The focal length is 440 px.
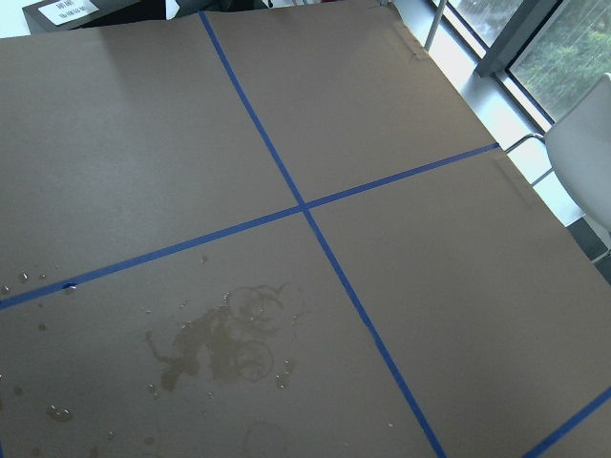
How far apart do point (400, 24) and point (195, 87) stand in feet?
1.490

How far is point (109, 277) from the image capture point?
0.506m

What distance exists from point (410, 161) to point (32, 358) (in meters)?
0.570

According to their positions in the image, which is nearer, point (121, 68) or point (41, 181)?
point (41, 181)

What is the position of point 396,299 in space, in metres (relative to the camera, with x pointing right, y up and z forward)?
(0.120, -0.095, 0.582)

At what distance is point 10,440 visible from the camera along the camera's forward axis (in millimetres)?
411

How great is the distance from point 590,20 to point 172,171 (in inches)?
83.28

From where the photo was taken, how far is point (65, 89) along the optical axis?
0.615 meters

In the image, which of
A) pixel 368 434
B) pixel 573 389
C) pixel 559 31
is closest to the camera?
pixel 368 434

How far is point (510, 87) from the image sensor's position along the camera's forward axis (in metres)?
2.315

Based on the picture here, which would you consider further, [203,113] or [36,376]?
[203,113]

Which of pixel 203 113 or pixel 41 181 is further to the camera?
pixel 203 113

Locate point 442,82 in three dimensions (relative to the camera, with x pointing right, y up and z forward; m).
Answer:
(0.256, 0.271, 0.823)

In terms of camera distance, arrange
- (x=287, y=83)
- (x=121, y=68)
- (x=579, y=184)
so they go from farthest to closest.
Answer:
(x=579, y=184) → (x=287, y=83) → (x=121, y=68)

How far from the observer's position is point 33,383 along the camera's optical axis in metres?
0.438

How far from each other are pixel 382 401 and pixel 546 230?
0.407 metres

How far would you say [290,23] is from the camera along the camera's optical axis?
2.623 feet

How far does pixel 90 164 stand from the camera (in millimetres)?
569

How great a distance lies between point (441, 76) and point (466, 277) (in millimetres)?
411

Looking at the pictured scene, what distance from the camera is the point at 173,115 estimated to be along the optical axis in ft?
2.093

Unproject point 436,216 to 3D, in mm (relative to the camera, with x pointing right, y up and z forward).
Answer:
(198, 17, 666)

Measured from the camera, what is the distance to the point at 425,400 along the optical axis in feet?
1.723

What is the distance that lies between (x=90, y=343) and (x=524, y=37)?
2354mm
